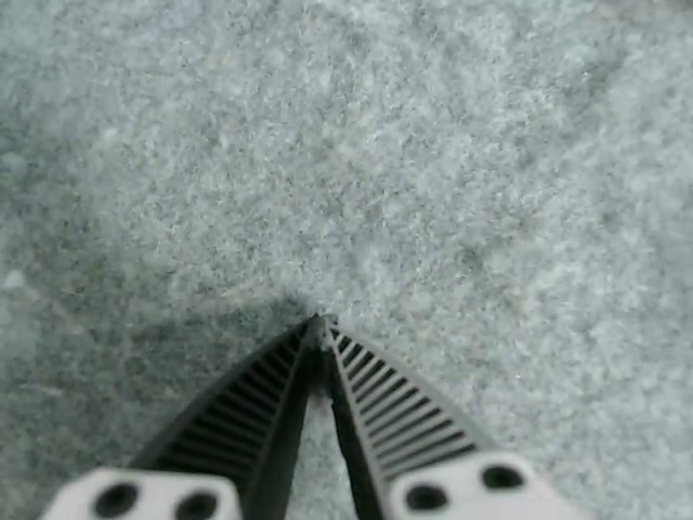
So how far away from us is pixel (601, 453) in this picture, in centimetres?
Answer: 12.6
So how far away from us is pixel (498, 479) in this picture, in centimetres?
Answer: 7.7
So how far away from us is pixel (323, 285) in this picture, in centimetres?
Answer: 13.5
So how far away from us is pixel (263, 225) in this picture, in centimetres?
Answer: 13.7
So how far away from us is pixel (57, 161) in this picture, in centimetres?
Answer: 14.4
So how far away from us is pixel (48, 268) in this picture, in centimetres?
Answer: 14.3
